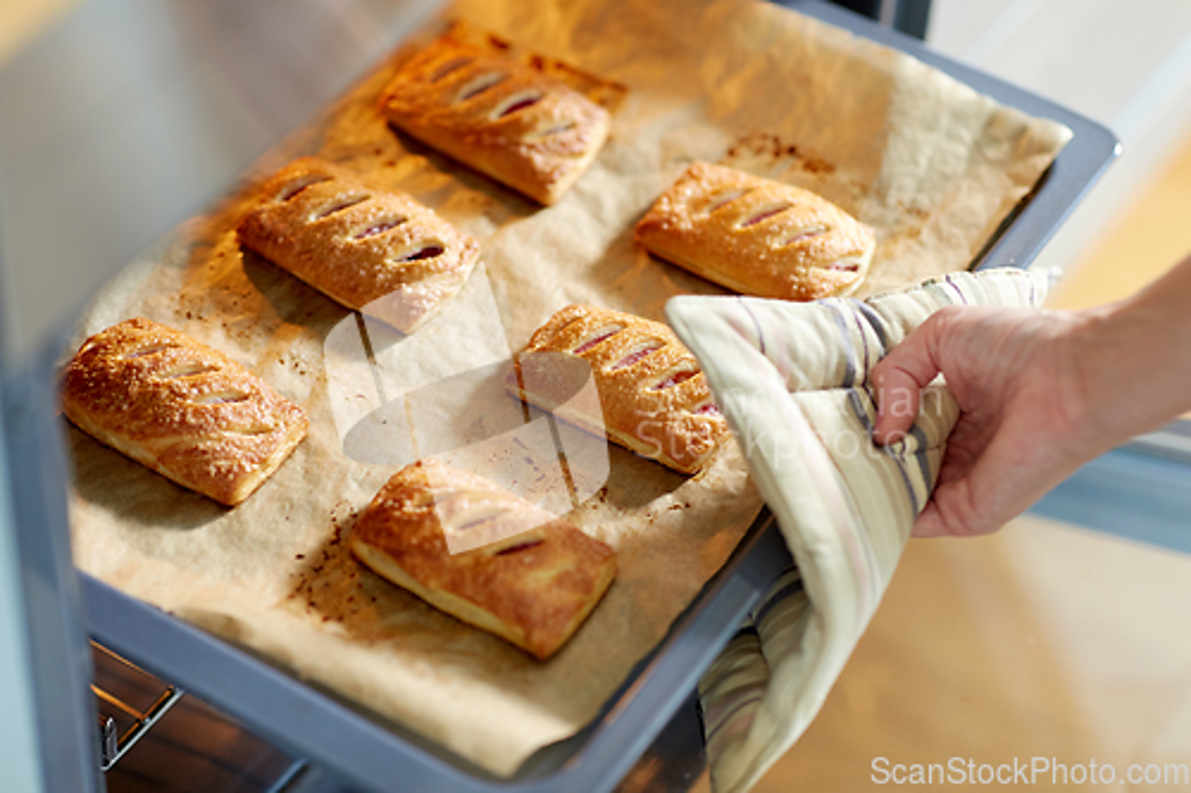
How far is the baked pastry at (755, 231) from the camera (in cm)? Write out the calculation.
Edge pixels: (653, 202), (867, 273)
Actual span ≈ 10.2 cm
Span in pixels = √((867 - 653)² + (273 - 202)²) = 225 px
Focal length ≈ 2210 px
Depth = focal length · actual span / span in pixels = 2210 · 10.2 / 225 = 100.2 cm
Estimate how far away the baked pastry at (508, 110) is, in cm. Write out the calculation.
Edge pixels: (402, 65), (590, 163)
Actual span ≈ 10.0 cm
Span in pixels = √((590 - 402)² + (163 - 65)²) = 212 px
Depth = focal length · actual span / span in pixels = 2210 · 10.0 / 212 = 104.2 cm
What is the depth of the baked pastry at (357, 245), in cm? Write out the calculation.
Edge pixels: (267, 183), (454, 296)
Actual span ≈ 9.7 cm
Span in pixels = √((454 - 267)² + (296 - 183)²) = 218 px
Depth = focal length · actual span / span in pixels = 2210 · 9.7 / 218 = 98.3 cm
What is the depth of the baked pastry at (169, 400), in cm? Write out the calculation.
Edge pixels: (77, 352), (282, 463)
Actual span ≈ 9.7 cm
Span in pixels = √((282 - 77)² + (463 - 352)²) = 233 px
Depth = focal length · actual span / span in pixels = 2210 · 9.7 / 233 = 92.0 cm
